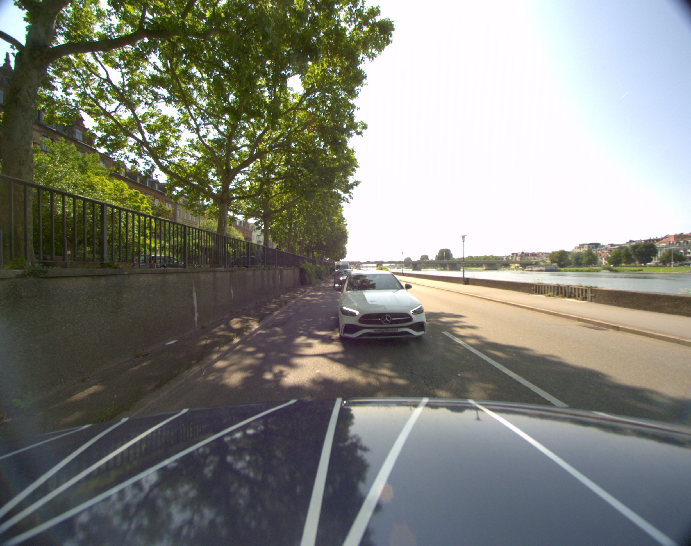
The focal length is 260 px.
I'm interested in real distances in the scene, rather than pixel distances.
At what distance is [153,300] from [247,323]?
9.77 ft

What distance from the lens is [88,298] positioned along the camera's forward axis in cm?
339

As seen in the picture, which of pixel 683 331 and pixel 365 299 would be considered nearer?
pixel 365 299

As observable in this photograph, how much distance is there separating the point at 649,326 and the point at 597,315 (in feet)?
4.59

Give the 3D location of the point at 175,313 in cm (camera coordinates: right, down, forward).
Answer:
(-349, 82, 518)

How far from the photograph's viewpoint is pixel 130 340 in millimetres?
4051

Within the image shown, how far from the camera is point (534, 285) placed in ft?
44.2

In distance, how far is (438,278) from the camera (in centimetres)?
2669

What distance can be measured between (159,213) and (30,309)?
44730 millimetres

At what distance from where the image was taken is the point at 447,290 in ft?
57.0

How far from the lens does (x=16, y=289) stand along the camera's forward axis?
2.69 metres

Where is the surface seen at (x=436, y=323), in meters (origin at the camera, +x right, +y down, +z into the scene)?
(2.59, 1.45, 7.42)

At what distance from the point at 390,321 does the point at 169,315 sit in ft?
14.6

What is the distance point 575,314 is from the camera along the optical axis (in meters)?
8.84

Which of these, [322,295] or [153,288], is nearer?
[153,288]

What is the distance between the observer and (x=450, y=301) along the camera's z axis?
12723 millimetres

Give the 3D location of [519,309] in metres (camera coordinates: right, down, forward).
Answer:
(6.72, 1.40, 10.10)

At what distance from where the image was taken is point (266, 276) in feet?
37.1

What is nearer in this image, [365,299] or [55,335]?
[55,335]

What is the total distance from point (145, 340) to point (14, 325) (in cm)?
184

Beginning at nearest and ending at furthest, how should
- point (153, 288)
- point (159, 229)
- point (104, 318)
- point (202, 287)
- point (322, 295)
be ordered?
point (104, 318) < point (153, 288) < point (159, 229) < point (202, 287) < point (322, 295)

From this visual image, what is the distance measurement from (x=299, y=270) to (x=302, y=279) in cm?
111

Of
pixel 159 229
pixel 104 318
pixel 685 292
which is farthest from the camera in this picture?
pixel 685 292
